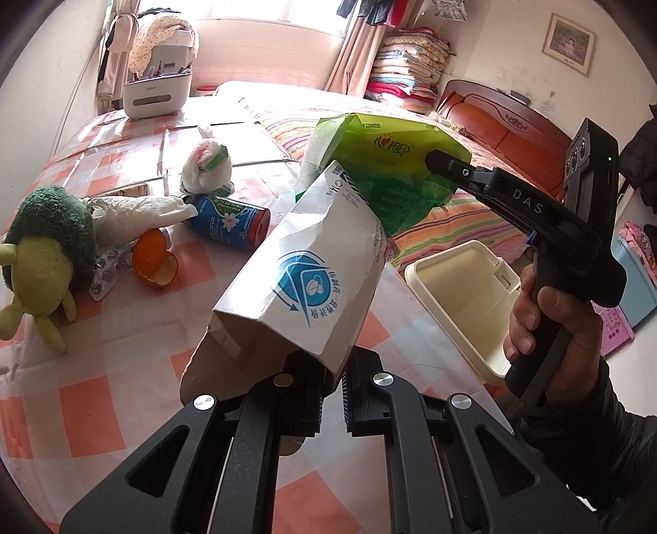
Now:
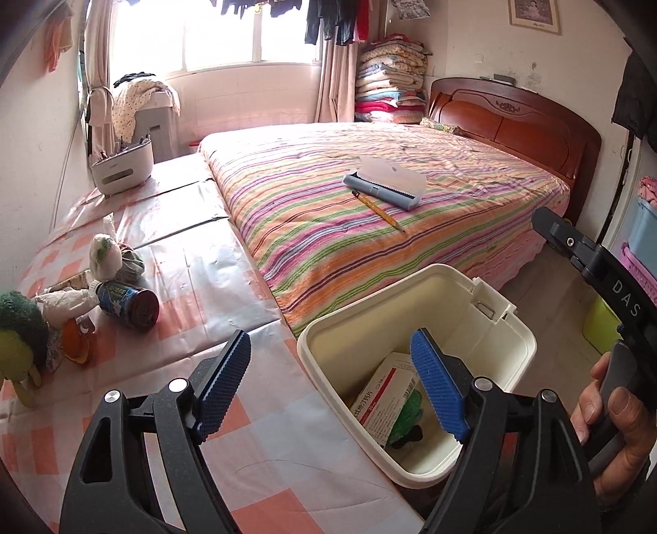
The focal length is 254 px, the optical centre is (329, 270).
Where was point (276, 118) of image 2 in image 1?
[287, 79]
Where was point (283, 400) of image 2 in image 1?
[409, 318]
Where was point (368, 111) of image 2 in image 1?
[380, 92]
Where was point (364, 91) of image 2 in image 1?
[380, 72]
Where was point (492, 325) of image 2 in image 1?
[507, 293]
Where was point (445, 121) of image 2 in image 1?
[452, 119]
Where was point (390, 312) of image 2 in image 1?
[447, 268]
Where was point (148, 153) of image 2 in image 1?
[187, 83]
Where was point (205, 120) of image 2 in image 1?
[214, 67]
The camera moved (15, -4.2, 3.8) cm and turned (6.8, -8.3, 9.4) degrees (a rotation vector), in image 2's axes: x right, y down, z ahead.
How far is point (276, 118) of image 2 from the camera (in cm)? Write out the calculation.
Same point in image 1: (287, 79)
Lens distortion: too large to triangulate
Depth ≈ 238.7 cm
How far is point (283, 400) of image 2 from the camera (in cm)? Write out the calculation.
Same point in image 1: (409, 318)
Lens distortion: too large to triangulate
Depth ≈ 17.1 cm
